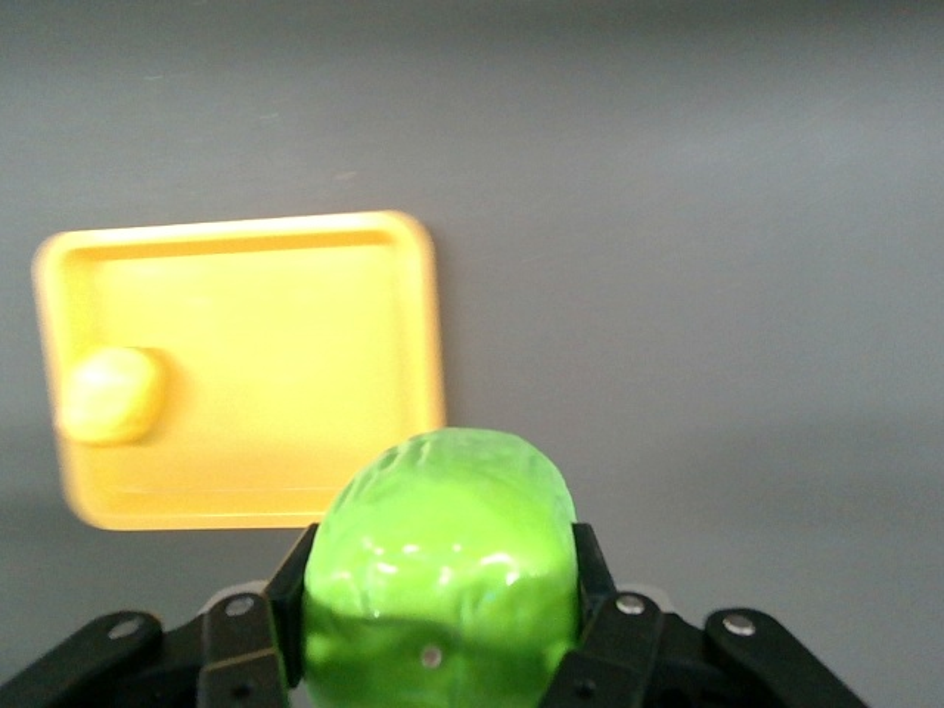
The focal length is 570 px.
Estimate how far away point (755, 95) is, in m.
0.450
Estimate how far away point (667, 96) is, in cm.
45.4
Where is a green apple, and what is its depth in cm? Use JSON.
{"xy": [444, 567], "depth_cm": 11.3}
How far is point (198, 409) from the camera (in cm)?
50.5
